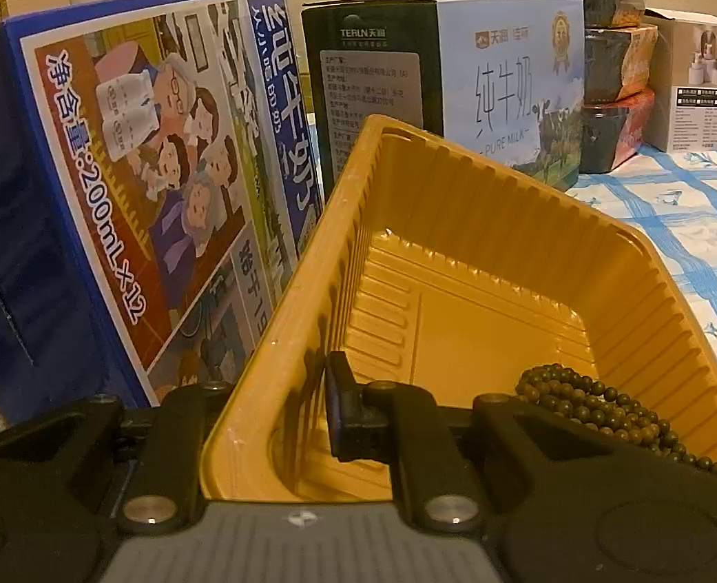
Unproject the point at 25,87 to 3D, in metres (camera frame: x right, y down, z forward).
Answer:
(-0.083, -0.050, 0.102)

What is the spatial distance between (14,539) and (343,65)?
35.5 cm

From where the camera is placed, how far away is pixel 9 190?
11.8 centimetres

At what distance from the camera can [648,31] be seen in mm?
492

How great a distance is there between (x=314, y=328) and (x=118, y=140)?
85 millimetres

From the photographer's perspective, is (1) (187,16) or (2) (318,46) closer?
(1) (187,16)

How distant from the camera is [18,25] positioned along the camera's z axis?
0.311 ft

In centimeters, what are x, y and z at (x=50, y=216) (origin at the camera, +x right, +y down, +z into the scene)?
(-8.4, -1.9, 12.1)

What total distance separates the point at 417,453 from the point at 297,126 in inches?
12.13

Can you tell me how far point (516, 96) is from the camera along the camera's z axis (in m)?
0.371

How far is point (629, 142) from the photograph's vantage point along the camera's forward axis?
0.561 m

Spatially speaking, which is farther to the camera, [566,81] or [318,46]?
[566,81]

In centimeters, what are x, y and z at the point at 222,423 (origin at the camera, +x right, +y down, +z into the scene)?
(-2.6, 2.7, 9.7)

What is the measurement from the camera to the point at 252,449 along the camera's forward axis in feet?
0.313

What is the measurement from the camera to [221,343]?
0.223 m

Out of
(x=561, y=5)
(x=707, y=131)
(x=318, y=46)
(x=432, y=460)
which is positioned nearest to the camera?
(x=432, y=460)

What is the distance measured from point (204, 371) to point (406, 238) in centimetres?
16.4

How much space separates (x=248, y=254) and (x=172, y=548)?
0.210 m

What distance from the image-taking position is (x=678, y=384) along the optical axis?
0.222m

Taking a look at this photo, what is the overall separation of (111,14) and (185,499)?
0.147m

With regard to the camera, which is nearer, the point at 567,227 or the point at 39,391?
the point at 39,391

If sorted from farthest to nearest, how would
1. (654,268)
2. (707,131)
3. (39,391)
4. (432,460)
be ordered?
1. (707,131)
2. (654,268)
3. (39,391)
4. (432,460)

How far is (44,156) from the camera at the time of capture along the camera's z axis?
11.3cm
